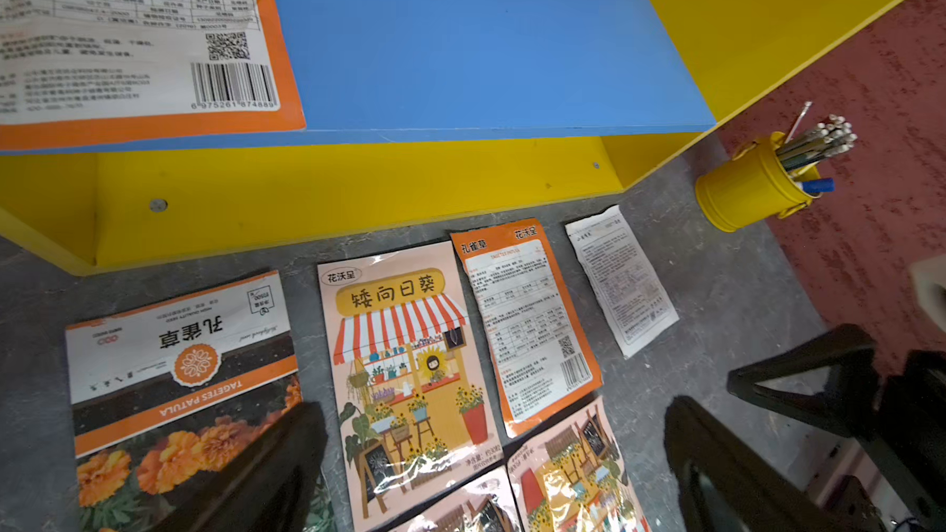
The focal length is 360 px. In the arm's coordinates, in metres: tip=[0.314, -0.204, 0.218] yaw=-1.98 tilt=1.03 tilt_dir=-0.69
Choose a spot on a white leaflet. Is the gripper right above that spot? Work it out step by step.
White leaflet: at (620, 281)
Spot straight below the gripper: (377, 419)
Error right in the image ≈ 0.249 m
Error up in the image ≈ 0.129 m
Image right, in the arm's axes = (cos(yaw), sin(yaw)) = (cos(-1.98), sin(-1.98)) = (-0.398, -0.917)
Image up, in the arm's axes = (-sin(yaw), cos(yaw)) = (0.917, -0.398)
Move = error right × image right + error up × image up = 0.249 × (-0.398, -0.917) + 0.129 × (0.917, -0.398) = (0.019, -0.280) m
New position = tip + move = (0.314, -0.204) + (0.019, -0.280) = (0.333, -0.484) m
Length of the move = √(0.019² + (-0.280)²) = 0.281 m
Lined up (within 0.02 m)? 0.281 ≥ 0.02, so no
